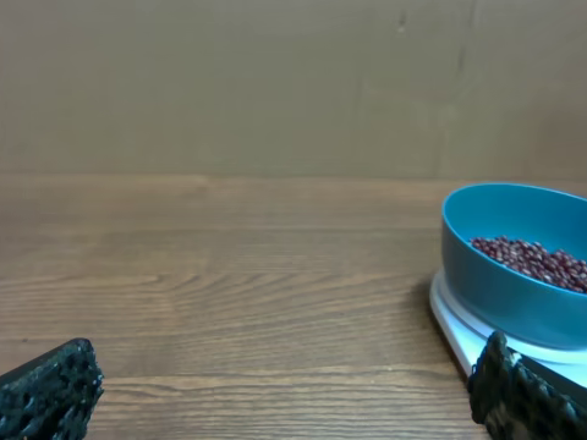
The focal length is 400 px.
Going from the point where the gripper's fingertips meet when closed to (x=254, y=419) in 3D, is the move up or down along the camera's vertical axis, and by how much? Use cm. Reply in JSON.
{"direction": "down", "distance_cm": 10.1}

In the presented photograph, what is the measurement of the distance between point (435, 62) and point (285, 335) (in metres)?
0.458

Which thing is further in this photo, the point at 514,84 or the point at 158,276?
the point at 514,84

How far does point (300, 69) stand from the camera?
22.16 inches

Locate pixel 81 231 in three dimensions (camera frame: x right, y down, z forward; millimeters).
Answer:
(-245, 14, 457)

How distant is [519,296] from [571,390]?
21.6 centimetres

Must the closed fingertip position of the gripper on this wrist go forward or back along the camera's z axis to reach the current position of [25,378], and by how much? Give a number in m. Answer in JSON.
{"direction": "back", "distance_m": 0.023}

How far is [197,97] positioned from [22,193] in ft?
0.887

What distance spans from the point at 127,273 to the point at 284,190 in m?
0.261

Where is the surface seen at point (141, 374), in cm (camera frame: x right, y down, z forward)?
(-11.3, 11.4, 29.2)

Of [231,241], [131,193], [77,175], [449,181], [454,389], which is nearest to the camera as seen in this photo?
[454,389]

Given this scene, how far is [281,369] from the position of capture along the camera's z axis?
30.3 centimetres

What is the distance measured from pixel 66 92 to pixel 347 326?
0.497 metres

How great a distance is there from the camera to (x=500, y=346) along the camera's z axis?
0.090 m

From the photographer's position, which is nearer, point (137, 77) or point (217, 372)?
point (217, 372)

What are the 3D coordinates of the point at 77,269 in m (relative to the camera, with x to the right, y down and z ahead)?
(-0.216, 0.050, 0.395)

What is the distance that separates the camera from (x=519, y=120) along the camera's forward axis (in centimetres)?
62.8

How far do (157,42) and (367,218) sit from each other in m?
0.366

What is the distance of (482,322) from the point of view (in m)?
0.297

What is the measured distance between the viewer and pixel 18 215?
18.90 inches

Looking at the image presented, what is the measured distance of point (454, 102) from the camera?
60.5 cm

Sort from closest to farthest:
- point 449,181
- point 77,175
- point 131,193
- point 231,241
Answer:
point 231,241, point 131,193, point 77,175, point 449,181

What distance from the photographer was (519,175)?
2.214 feet

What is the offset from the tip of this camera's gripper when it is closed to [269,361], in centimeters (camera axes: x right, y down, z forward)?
(-1.8, 7.6, 21.5)

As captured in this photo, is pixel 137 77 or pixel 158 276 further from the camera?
pixel 137 77

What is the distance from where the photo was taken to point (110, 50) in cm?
53.0

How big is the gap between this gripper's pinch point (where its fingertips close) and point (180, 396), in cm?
21.8
